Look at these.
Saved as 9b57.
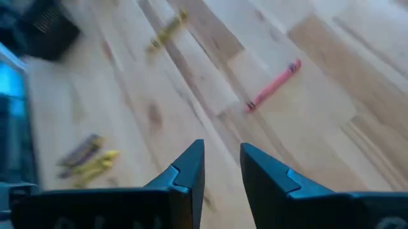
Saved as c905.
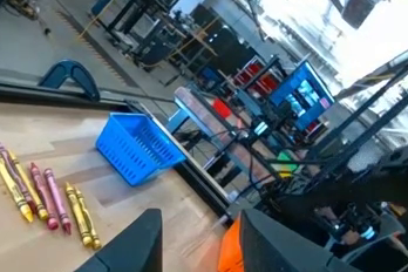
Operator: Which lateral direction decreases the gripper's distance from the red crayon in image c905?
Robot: left
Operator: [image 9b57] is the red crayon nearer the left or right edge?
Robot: right
